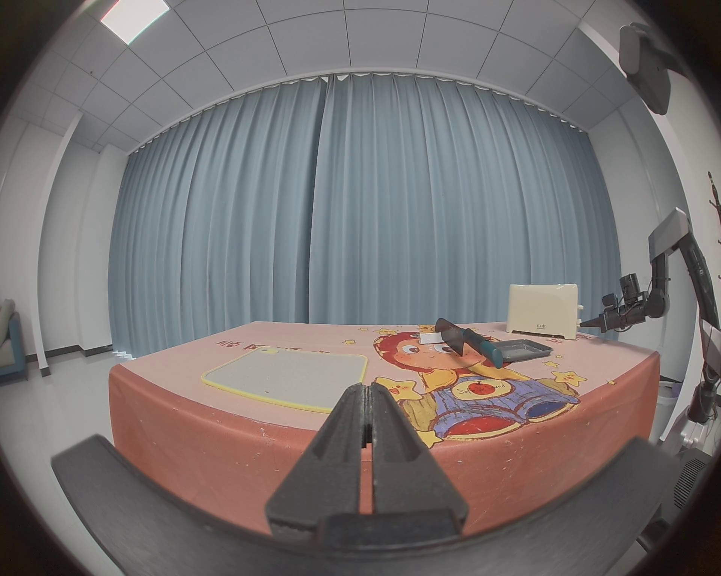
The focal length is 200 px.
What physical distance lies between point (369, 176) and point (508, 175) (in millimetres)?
1109

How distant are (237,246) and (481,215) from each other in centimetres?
179.6

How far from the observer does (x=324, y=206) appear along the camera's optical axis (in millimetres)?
1243

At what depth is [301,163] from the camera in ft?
4.089

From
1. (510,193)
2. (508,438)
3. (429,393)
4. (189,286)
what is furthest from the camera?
(189,286)

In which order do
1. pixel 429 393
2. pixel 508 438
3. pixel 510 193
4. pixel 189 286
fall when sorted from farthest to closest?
pixel 189 286 → pixel 510 193 → pixel 429 393 → pixel 508 438

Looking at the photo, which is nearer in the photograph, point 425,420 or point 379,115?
point 425,420

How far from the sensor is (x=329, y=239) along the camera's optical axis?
1265 mm

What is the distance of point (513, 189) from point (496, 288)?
79.9cm

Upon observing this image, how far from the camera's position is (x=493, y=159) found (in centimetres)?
118.9

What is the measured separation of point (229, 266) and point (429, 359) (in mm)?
1474

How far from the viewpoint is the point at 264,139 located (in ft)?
4.131

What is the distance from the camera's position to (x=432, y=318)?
1212 mm

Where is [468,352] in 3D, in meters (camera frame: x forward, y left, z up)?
(0.401, -0.246, -0.151)

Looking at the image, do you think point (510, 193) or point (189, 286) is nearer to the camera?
point (510, 193)

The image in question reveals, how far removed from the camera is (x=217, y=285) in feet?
4.306

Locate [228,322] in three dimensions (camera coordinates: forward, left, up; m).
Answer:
(1.290, 0.992, -0.272)

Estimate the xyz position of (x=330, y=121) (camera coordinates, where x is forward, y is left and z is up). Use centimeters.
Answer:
(123.3, 23.2, 129.1)

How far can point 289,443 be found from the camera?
15.3cm

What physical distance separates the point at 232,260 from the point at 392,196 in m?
1.247

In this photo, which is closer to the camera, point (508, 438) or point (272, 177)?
point (508, 438)

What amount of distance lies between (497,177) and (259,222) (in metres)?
1.818

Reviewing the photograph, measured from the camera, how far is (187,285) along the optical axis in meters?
1.317
